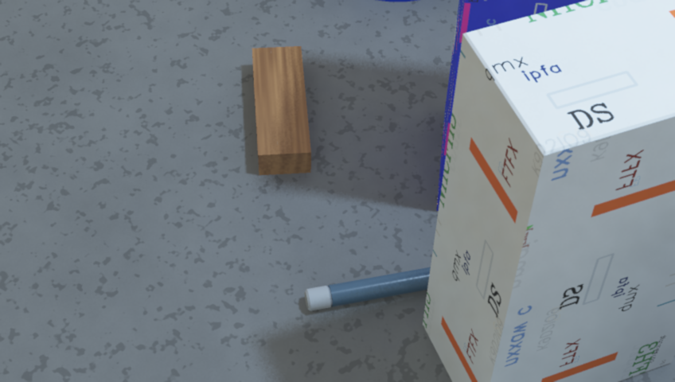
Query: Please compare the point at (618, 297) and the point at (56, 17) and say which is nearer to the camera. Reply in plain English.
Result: Of the point at (618, 297) and the point at (56, 17), the lower depth value goes to the point at (618, 297).
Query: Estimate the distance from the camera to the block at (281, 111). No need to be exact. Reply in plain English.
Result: The distance from the camera to the block at (281, 111) is 24 in.
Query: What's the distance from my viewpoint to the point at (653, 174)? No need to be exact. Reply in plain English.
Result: The depth at the point at (653, 174) is 16 in.
